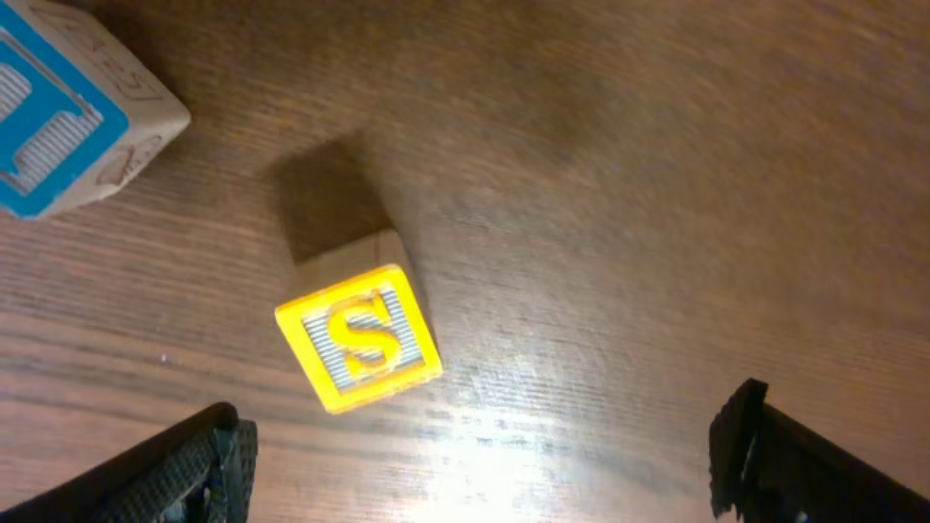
The span of the block at (353,326) from edge to edge is 32 millimeters.
Looking through the camera, the block at (353,326) is about 113 millimeters away.
